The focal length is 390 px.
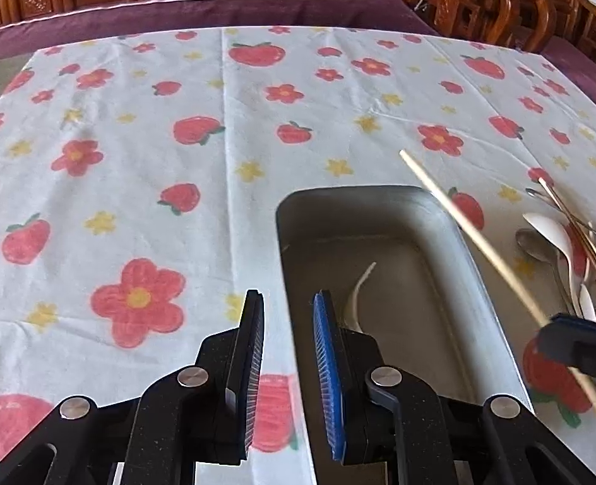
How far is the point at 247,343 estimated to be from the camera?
0.095 metres

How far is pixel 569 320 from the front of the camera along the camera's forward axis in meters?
0.143

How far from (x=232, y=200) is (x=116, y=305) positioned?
0.423ft

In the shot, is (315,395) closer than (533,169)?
Yes

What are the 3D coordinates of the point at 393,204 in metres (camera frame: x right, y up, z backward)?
(0.070, 0.027, -0.276)

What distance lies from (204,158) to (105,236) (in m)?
0.120

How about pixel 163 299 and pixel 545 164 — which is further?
pixel 545 164

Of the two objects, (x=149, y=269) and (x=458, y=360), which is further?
(x=149, y=269)

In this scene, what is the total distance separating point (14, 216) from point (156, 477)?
33.5cm

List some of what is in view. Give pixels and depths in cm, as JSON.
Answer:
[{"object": "strawberry-print tablecloth", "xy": [139, 155], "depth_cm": 34.4}]

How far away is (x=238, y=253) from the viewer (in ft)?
0.941

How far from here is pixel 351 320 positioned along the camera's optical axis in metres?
0.259

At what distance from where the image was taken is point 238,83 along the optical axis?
1.444 ft

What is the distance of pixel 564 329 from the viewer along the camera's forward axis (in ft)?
0.462

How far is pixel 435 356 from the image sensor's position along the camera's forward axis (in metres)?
0.247

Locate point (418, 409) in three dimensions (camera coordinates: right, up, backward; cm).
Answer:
(2.4, -3.4, -7.0)

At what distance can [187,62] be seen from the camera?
46.8 centimetres

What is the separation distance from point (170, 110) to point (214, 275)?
22.2 centimetres
